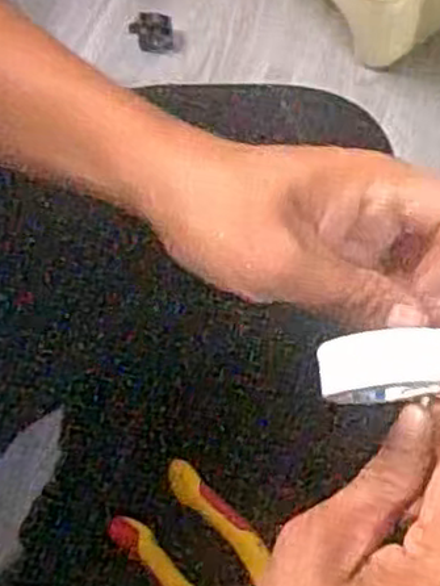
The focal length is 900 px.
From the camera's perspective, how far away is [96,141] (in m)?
0.365

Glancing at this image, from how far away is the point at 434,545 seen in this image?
0.923ft

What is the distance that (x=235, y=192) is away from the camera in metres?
0.334

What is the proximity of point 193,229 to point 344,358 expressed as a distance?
0.273ft

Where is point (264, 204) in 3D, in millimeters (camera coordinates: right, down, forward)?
(16, -33, 327)

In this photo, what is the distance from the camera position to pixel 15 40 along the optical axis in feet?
1.269

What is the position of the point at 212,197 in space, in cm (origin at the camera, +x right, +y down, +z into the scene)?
(-0.3, -3.6, 33.7)

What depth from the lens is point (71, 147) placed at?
372mm

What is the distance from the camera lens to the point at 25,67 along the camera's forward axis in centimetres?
38.2

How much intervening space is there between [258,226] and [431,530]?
12.1 centimetres

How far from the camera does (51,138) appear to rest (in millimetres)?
377

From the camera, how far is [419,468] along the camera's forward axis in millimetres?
306

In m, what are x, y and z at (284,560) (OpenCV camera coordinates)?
(0.022, 0.089, 0.301)

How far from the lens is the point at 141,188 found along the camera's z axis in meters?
0.352
